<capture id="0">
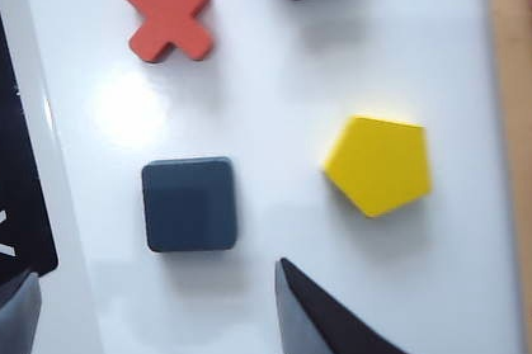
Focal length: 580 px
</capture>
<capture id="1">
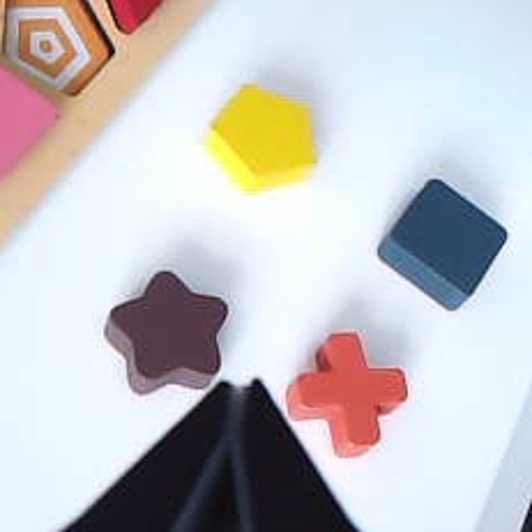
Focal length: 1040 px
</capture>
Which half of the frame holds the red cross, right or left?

Right

